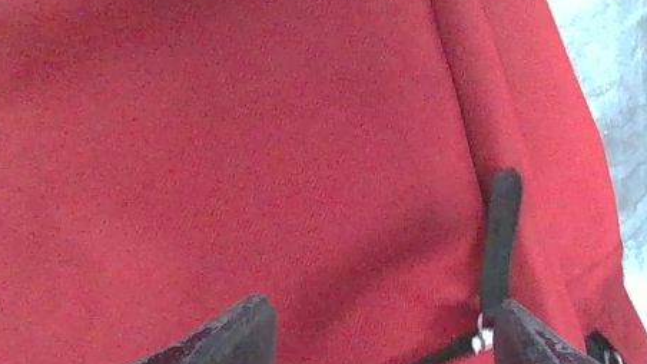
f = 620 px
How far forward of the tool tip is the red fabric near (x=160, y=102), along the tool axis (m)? Roughly 0.049 m.
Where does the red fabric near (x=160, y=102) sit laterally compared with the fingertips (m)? Should be 0.060 m left.
